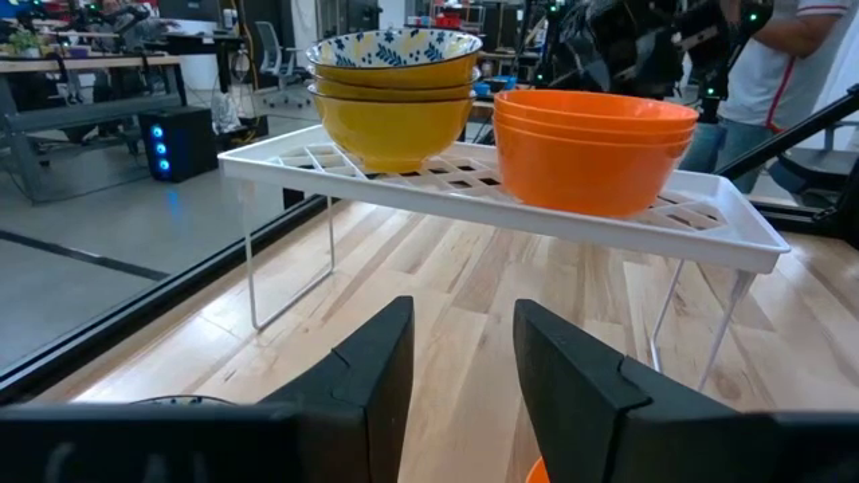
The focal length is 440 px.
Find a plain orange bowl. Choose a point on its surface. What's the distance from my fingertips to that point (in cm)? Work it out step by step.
Where the fingertips would meet: at (473, 321), depth ≈ 11.0 cm
Plain orange bowl: at (592, 179), depth ≈ 23.6 cm
Ahead = object depth − fingertip depth = 23.6 − 11.0 = 12.6 cm
Right of the fingertips ≈ 7.6 cm
Down from the fingertips ≈ -5.5 cm
Distance = √(ahead² + right² + down²) = √(12.6² + 7.6² + (-5.5)²) = 15.7 cm
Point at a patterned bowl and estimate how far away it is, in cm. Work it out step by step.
Position in the image: (427, 65)
Opposite edges: (309, 59), (475, 59)
Apparent size = 475 − 309 = 166 px
Actual size ≈ 10.8 cm
Distance = focal length × actual size / apparent size = 440 × 10.8 / 166 = 28.6 cm
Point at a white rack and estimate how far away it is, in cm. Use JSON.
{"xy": [738, 243], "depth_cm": 21.1}
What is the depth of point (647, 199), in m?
0.25
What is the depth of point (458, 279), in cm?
47.4
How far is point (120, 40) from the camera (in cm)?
272.8
